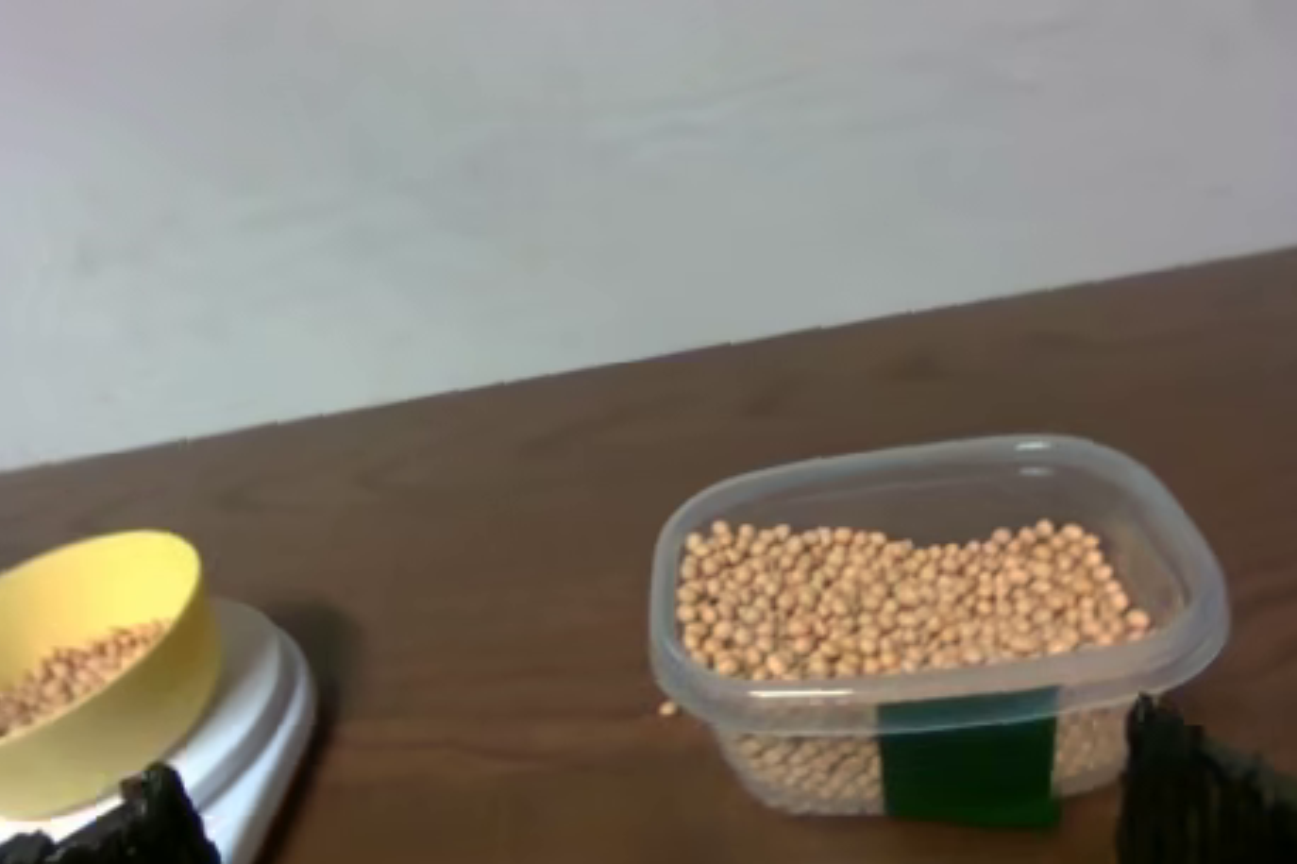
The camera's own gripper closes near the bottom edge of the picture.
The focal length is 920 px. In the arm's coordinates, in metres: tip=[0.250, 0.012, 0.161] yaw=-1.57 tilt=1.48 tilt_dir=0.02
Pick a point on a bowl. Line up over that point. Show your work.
Bowl: at (32, 672)
Where the gripper would land: below the image
Offset right in the image ~ -0.271 m
Offset up in the image ~ 0.218 m
Image right, in the arm's axes = (cos(yaw), sin(yaw)) = (cos(-1.57), sin(-1.57)) = (0.001, -1.000)
Image up, in the arm's axes = (-sin(yaw), cos(yaw)) = (1.000, 0.001)
Move = offset right * image right + offset up * image up = -0.271 * (0.001, -1.000) + 0.218 * (1.000, 0.001) = (0.218, 0.271) m
Target = tip + move = (0.250, 0.012) + (0.218, 0.271) = (0.468, 0.283) m
Length of the move = sqrt(0.218**2 + 0.271**2) = 0.348 m
Lined up to begin with (within 0.02 m)? 0.348 >= 0.02, so no
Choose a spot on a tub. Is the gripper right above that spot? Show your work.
Tub: at (938, 621)
Where the gripper would land: below the image
Offset right in the image ~ 0.076 m
Offset up in the image ~ 0.173 m
Image right, in the arm's axes = (cos(yaw), sin(yaw)) = (cos(-1.57), sin(-1.57)) = (0.001, -1.000)
Image up, in the arm's axes = (-sin(yaw), cos(yaw)) = (1.000, 0.001)
Move = offset right * image right + offset up * image up = 0.076 * (0.001, -1.000) + 0.173 * (1.000, 0.001) = (0.173, -0.076) m
Target = tip + move = (0.250, 0.012) + (0.173, -0.076) = (0.423, -0.064) m
Length of the move = sqrt(0.173**2 + (-0.076)**2) = 0.189 m
Lined up (within 0.02 m)? 0.189 >= 0.02, so no
